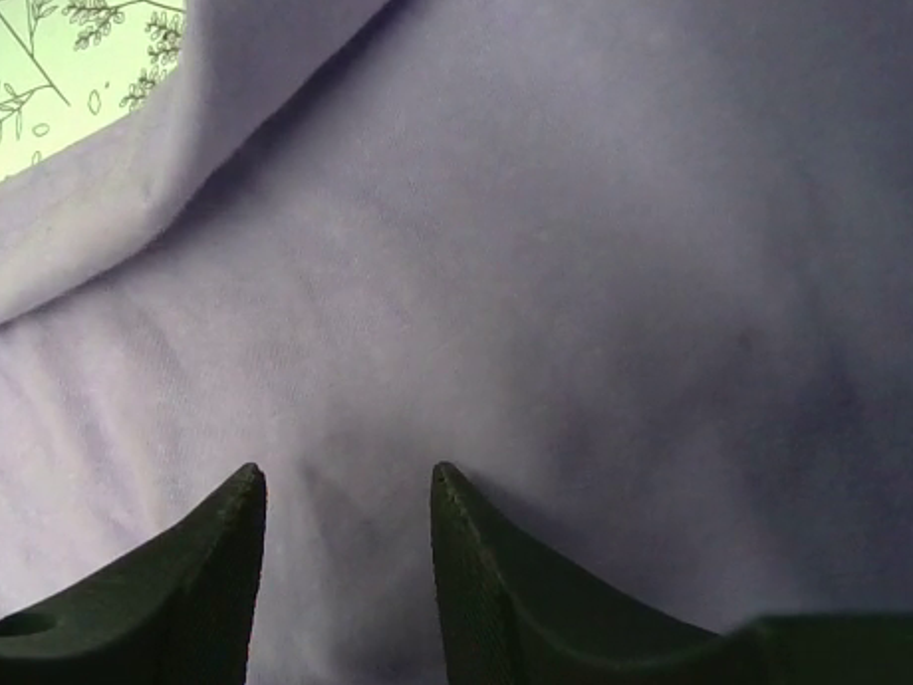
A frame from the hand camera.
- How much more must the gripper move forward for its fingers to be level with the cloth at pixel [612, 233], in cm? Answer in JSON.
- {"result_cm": 3.5}
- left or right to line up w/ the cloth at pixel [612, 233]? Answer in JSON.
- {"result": "right"}
